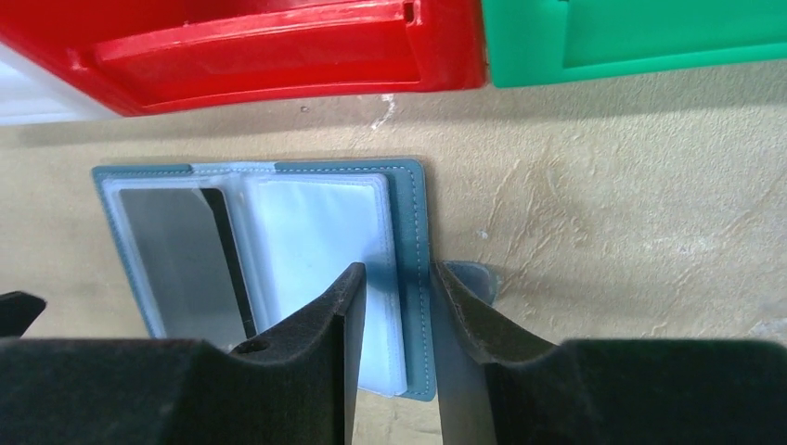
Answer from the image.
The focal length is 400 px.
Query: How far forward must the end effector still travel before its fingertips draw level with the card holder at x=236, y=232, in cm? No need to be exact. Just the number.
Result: 2
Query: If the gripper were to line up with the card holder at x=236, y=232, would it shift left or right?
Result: left
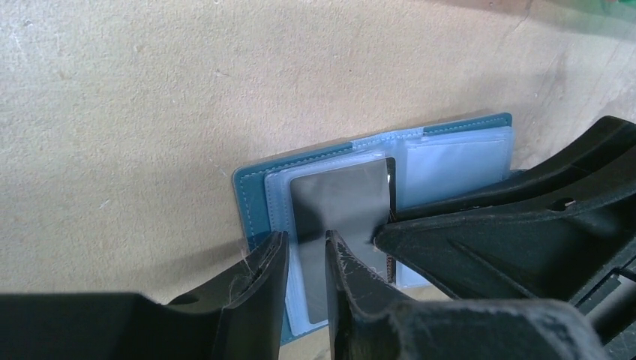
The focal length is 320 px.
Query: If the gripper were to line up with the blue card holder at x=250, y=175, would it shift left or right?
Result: left
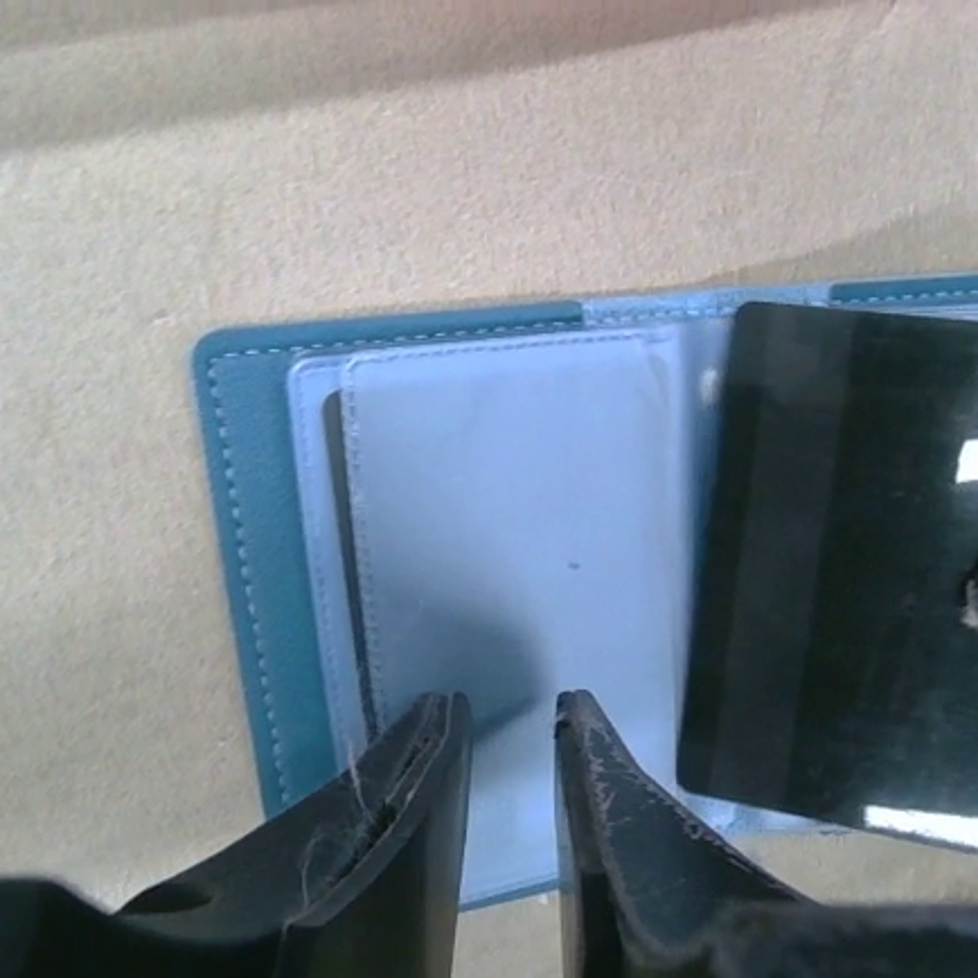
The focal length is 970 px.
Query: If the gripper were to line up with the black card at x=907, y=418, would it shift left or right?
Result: right
